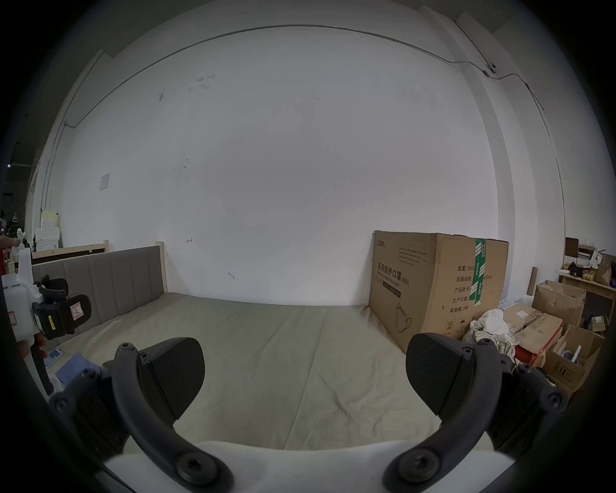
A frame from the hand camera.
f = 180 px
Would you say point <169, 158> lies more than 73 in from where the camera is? No.
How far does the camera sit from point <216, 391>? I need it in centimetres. Approximately 38.6 cm.
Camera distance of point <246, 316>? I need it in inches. Approximately 36.2 in.
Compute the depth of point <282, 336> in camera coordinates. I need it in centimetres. Approximately 76.0 cm.
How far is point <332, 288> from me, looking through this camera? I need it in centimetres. Approximately 115.7 cm.
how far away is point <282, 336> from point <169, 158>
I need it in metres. Approximately 1.510 m.
